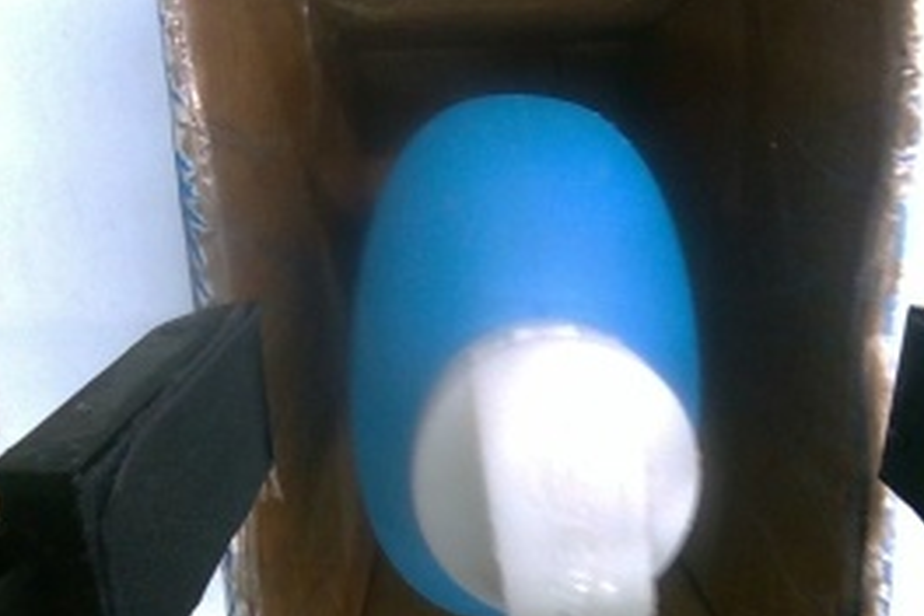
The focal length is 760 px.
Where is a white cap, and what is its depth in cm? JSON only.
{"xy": [554, 453], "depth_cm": 8.0}
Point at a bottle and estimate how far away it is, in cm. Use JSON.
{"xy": [523, 337], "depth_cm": 8.9}
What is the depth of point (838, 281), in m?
0.122
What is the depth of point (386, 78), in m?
0.255
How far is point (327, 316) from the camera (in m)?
0.170
